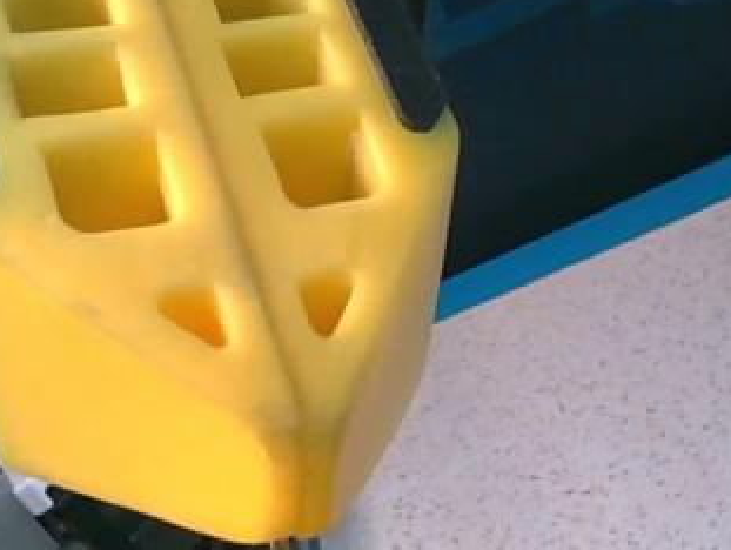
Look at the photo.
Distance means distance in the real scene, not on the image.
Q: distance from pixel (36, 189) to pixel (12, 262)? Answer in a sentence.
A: The segment joining pixel (36, 189) and pixel (12, 262) has a length of 0.007 metres.
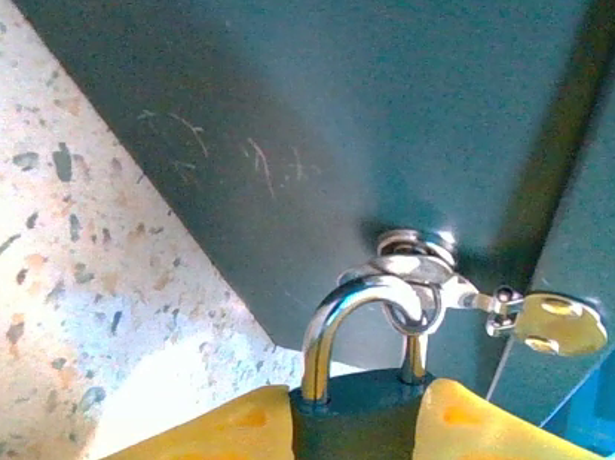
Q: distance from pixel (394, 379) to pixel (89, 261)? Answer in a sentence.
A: The segment joining pixel (394, 379) and pixel (89, 261) has a length of 0.048 metres.
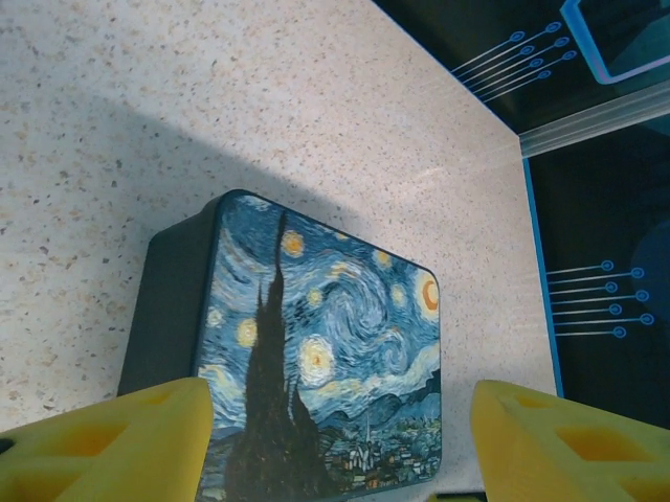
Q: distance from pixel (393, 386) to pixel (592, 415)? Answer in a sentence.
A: The segment joining pixel (393, 386) and pixel (592, 415) has a length of 0.162 metres.
